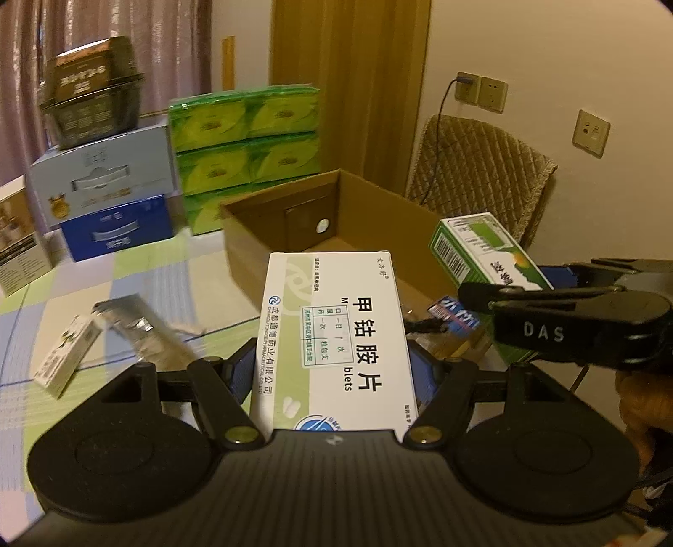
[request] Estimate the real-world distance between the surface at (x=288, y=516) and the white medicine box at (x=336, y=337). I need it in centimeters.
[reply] 10.0 cm
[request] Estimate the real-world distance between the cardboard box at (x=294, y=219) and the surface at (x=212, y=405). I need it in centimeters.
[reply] 41.8 cm
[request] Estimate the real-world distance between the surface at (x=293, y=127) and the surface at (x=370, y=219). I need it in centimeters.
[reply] 21.6 cm
